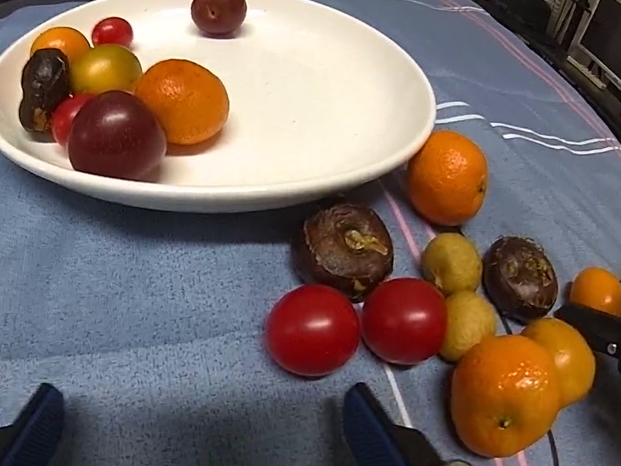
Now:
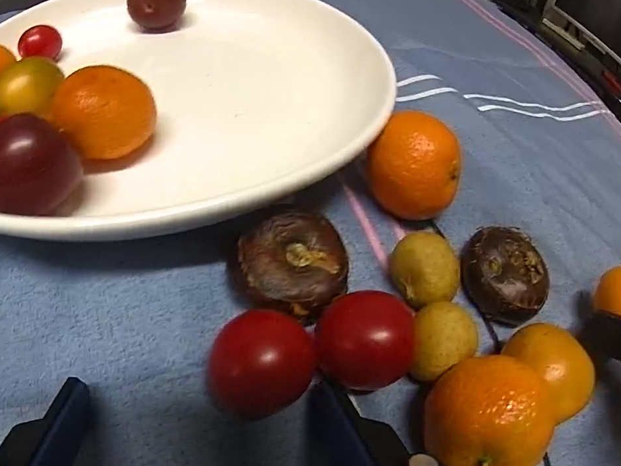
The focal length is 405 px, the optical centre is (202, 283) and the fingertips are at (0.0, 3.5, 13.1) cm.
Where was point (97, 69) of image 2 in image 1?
[181, 62]
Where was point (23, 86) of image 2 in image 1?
[104, 69]
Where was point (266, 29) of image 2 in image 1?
[318, 46]
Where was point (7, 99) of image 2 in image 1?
[88, 79]
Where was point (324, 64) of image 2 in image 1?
[371, 82]
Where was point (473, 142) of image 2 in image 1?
[496, 165]
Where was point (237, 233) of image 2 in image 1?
[301, 218]
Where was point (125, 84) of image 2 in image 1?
[206, 79]
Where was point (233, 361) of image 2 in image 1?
[293, 326]
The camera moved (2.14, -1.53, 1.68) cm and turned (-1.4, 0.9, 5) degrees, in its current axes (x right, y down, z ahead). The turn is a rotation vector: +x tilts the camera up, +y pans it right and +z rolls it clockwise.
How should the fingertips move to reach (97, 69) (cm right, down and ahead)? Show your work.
Match in image 1: (181, 62)
Lens distortion: too large to triangulate
Depth by eye ≈ 14.5 cm
Right of the camera ≈ -4.3 cm
Down from the camera ≈ -8.8 cm
From the fingertips = (right, down, depth) − fingertips = (-4.3, -8.8, 14.5) − (0.0, 3.5, 13.1) = (-4.3, -12.3, 1.4) cm
If I closed now, would that point be between the fingertips? no
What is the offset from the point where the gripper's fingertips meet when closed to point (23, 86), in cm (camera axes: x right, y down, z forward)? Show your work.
Match in image 1: (104, 69)
Lens distortion: too large to triangulate
Depth by eye ≈ 15.3 cm
Right of the camera ≈ -8.0 cm
Down from the camera ≈ -8.8 cm
From the fingertips = (right, down, depth) − fingertips = (-8.0, -8.8, 15.3) − (0.0, 3.5, 13.1) = (-8.0, -12.3, 2.2) cm
If I closed now, would that point be between the fingertips? no
